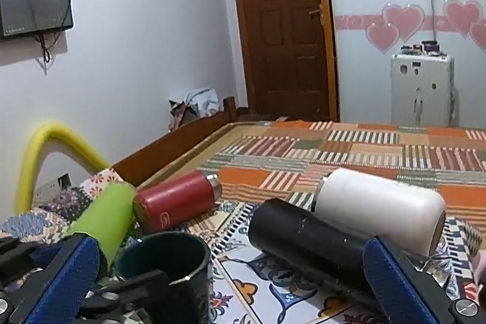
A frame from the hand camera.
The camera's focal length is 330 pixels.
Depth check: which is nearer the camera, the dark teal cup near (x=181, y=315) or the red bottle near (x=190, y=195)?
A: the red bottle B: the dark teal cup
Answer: B
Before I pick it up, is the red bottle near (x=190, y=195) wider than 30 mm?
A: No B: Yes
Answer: B
